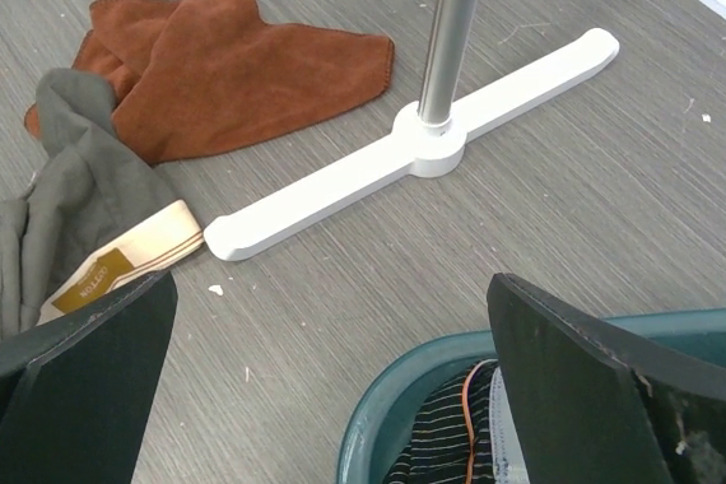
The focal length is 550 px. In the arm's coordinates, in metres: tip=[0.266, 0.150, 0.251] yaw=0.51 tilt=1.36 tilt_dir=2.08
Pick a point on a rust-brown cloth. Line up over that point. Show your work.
Rust-brown cloth: at (223, 78)
Spot straight below the gripper: (325, 417)
Offset right in the picture: about -0.083 m
Offset up in the picture: about 0.243 m
Picture right, in the arm's axes = (cos(yaw), sin(yaw)) = (cos(0.51), sin(0.51)) = (0.873, 0.488)
Picture up, in the arm's axes = (-sin(yaw), cos(yaw)) = (-0.488, 0.873)
Move = offset right * picture right + offset up * picture up = -0.083 * (0.873, 0.488) + 0.243 * (-0.488, 0.873) = (-0.191, 0.172) m
Goal = tip + move = (0.266, 0.150) + (-0.191, 0.172) = (0.075, 0.322) m
Length of the move = sqrt((-0.191)^2 + 0.172^2) = 0.257 m
Lined up already (within 0.02 m)? 0.257 >= 0.02, so no
